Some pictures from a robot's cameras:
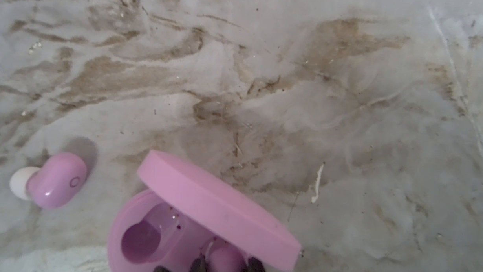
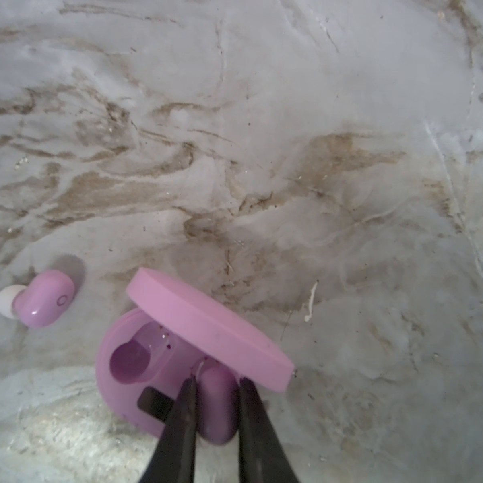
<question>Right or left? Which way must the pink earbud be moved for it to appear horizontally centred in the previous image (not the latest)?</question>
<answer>right</answer>
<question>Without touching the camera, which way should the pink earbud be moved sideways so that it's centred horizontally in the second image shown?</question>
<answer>right</answer>
